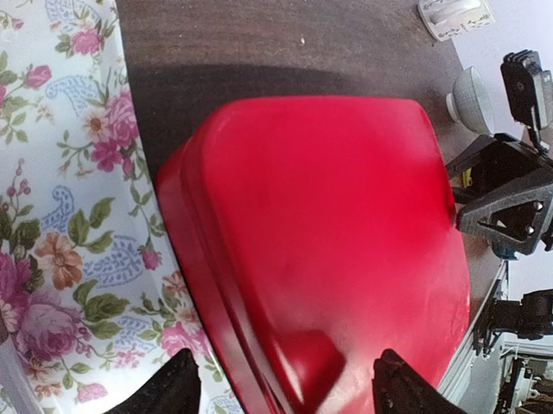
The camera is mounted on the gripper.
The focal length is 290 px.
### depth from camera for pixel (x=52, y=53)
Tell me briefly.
I'd say 9.6 cm.

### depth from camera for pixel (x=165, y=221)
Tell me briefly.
I'd say 11.7 cm.

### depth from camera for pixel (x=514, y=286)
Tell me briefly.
I'd say 59.8 cm.

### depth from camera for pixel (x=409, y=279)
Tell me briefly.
I'd say 13.5 cm.

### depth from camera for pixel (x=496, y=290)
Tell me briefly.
I'd say 48.4 cm.

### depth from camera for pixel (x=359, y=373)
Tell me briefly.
I'd say 10.5 cm.

